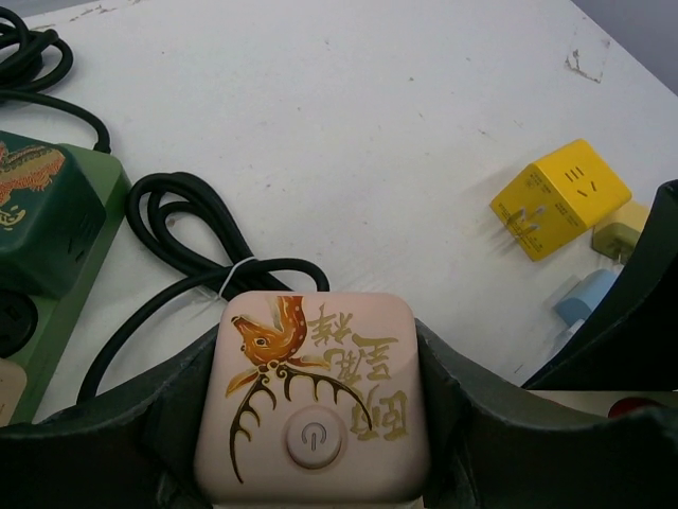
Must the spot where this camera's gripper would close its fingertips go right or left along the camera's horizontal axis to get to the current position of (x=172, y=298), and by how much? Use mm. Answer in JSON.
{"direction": "left", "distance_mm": 94}

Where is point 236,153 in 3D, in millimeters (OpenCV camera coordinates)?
(-80, -76, 301)

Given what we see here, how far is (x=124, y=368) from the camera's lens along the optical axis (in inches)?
8.99

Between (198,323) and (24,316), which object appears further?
(198,323)

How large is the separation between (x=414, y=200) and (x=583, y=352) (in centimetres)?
18.0

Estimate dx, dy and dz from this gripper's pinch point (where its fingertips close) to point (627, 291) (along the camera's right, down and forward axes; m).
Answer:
(0.115, -0.012, 0.006)

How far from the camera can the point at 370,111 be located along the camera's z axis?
0.347m

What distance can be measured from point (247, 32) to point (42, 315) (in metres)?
0.276

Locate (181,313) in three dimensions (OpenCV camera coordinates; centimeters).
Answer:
(-9.9, 3.3, 24.7)

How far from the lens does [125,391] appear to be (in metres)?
0.084

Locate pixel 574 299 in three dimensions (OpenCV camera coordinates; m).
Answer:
(0.162, 0.030, 0.291)

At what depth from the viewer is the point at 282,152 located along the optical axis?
31.0 cm

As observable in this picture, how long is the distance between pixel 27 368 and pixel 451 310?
0.806ft

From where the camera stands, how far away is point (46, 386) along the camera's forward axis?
214 millimetres

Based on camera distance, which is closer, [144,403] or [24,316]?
[144,403]

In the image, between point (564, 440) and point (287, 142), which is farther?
point (287, 142)

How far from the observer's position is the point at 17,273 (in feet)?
0.565

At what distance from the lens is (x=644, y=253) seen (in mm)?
149

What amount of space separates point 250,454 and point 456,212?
0.280m

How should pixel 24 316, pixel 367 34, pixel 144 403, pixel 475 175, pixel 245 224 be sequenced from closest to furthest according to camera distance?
pixel 144 403 < pixel 24 316 < pixel 245 224 < pixel 475 175 < pixel 367 34

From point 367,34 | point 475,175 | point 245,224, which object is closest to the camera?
point 245,224

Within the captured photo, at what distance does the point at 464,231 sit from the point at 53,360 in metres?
0.277

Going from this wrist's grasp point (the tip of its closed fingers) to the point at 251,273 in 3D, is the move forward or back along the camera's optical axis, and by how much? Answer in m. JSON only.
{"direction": "forward", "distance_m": 0.106}

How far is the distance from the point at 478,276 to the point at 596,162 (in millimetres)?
118

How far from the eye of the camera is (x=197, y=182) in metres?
0.271

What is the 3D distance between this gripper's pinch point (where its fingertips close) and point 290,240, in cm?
14.2

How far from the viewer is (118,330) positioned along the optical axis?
0.227 m
